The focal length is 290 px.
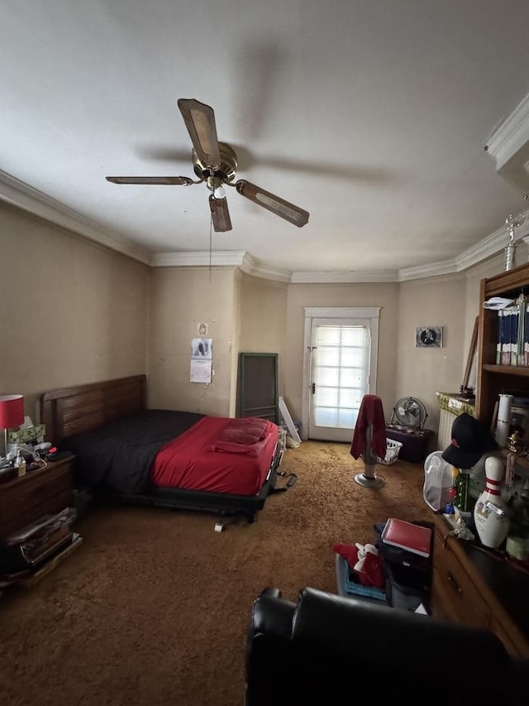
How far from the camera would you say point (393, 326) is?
14.4 feet

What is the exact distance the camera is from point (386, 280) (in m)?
4.32

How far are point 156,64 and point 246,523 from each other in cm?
289

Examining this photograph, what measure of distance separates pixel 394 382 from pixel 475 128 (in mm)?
3521

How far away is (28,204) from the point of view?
2.24 m

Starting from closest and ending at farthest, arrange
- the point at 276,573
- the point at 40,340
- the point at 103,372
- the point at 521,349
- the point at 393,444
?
1. the point at 521,349
2. the point at 276,573
3. the point at 40,340
4. the point at 103,372
5. the point at 393,444

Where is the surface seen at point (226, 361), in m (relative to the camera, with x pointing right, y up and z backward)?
(-0.50, -0.11, -3.80)

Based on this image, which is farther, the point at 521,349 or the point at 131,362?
the point at 131,362

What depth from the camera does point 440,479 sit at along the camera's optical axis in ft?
8.57

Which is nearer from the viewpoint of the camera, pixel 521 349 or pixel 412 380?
pixel 521 349

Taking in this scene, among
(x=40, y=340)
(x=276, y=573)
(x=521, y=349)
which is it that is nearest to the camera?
(x=521, y=349)

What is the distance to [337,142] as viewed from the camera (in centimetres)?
156

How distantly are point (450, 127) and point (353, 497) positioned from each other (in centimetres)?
296

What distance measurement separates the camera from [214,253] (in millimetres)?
3637

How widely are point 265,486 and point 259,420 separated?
949 mm

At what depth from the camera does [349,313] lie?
445cm

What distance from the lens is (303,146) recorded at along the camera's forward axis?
159 cm

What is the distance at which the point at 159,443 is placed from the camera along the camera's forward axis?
262cm

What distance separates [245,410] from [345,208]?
113 inches

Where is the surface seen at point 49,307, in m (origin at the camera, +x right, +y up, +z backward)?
(-1.92, 0.41, -2.57)

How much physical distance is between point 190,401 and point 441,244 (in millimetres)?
3536

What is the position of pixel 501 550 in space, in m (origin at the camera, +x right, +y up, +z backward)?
(0.94, -0.78, -1.14)

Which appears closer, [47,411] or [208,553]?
[208,553]
